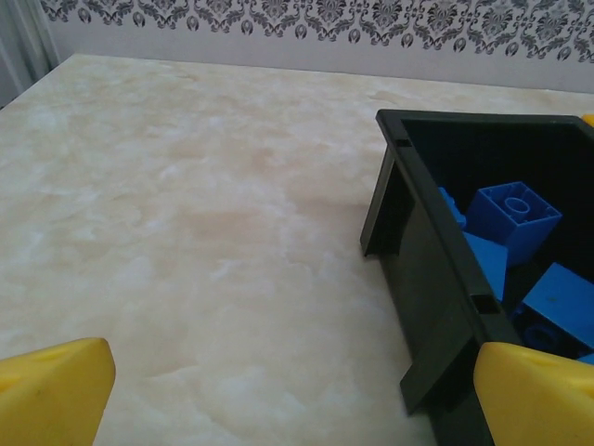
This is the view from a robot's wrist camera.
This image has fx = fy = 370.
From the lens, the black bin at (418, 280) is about 6.3 inches away.
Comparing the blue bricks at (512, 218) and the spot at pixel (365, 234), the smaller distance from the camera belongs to the blue bricks at (512, 218).
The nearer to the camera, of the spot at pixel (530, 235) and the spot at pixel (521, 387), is the spot at pixel (521, 387).
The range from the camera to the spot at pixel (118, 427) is 5.9 inches.
